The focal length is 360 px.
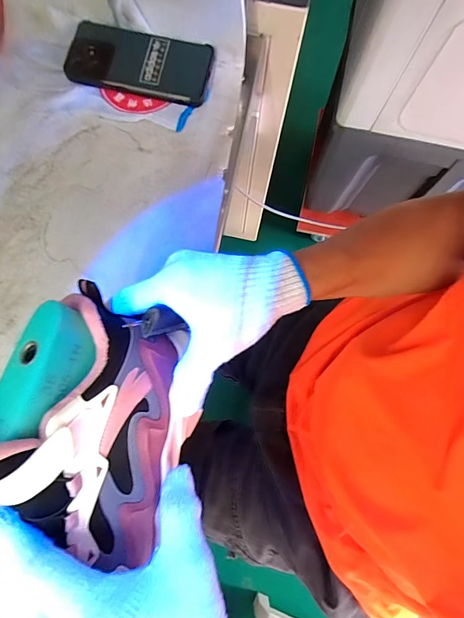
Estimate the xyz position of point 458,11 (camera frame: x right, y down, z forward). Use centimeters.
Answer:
(30.6, -40.2, 48.1)

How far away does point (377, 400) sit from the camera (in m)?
0.321

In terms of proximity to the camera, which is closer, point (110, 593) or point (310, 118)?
point (110, 593)

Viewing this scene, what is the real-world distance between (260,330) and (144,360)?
0.307 ft

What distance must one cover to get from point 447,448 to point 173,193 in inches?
13.83

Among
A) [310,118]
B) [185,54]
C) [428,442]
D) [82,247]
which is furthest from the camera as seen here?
[310,118]

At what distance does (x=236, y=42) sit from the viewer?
42.1cm

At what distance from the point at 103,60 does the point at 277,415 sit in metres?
0.489

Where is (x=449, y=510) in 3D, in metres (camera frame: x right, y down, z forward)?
(0.155, 0.144, 0.254)

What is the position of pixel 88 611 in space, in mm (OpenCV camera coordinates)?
(-79, 166, 195)

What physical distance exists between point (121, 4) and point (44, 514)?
0.524 metres

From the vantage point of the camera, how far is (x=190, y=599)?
21.3 centimetres

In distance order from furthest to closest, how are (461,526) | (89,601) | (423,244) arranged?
(423,244) > (461,526) > (89,601)

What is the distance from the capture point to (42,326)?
0.223 m

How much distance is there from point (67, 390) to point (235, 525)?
13.88 inches

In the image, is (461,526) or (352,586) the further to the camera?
(352,586)

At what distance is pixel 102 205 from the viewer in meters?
0.397

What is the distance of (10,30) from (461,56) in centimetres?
63.0

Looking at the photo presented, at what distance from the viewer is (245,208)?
915 millimetres

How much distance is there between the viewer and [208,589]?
0.725ft

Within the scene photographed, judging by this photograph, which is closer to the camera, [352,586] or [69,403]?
[69,403]

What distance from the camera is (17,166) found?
15.70 inches

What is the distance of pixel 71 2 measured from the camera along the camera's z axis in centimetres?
43.1
